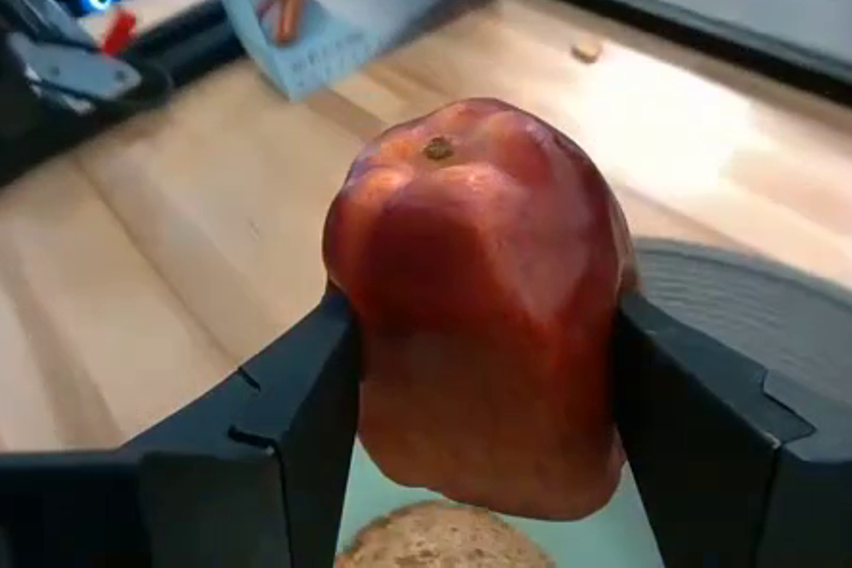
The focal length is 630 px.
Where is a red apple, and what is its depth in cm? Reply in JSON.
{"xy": [483, 305], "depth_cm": 8.9}
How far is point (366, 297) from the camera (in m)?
0.096
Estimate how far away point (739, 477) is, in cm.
6.8
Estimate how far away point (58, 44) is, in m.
0.410
